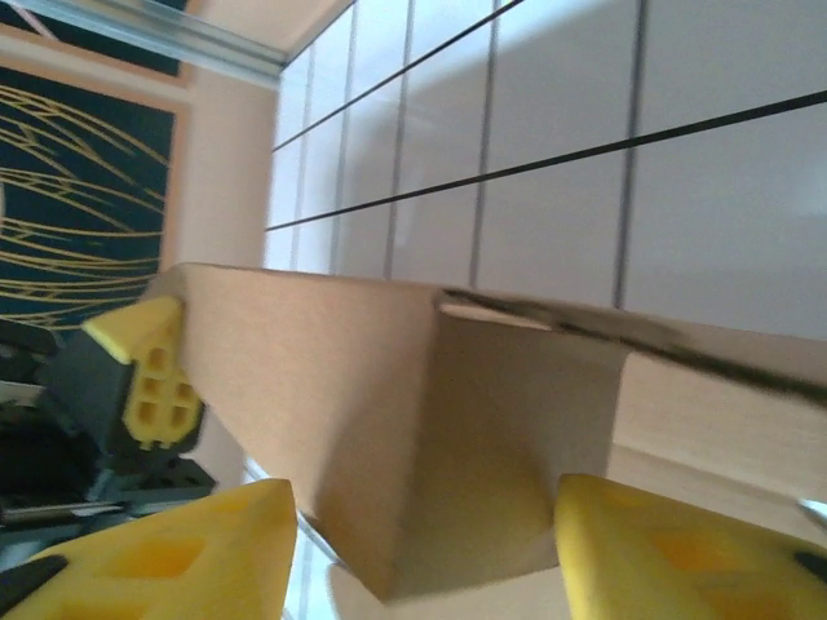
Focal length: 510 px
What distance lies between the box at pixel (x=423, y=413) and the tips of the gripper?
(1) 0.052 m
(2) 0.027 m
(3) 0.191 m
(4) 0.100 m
2
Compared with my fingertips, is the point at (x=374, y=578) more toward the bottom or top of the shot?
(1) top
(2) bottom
2
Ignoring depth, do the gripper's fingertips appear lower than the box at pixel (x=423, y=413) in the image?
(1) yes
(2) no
1
